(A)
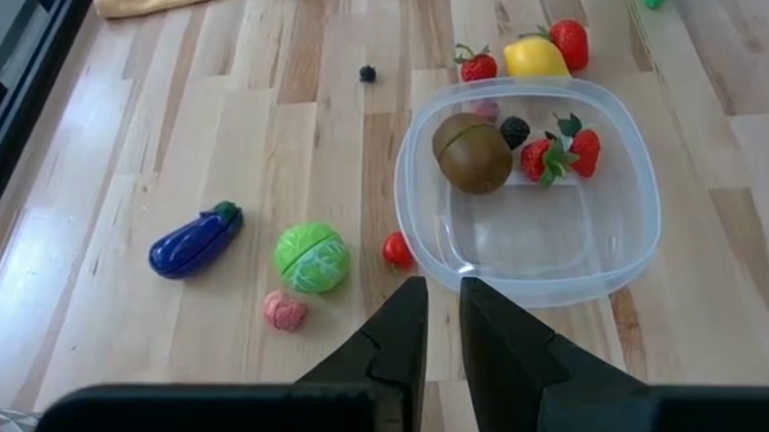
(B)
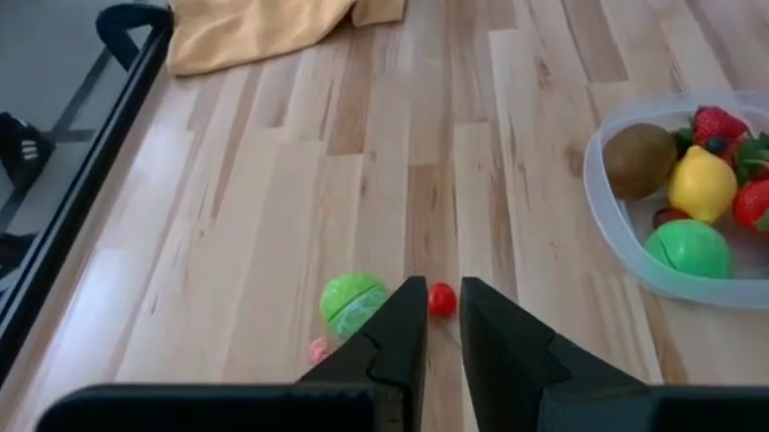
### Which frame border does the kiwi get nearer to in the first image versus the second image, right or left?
Left

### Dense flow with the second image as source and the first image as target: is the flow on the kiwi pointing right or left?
Left

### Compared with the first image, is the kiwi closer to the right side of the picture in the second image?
Yes

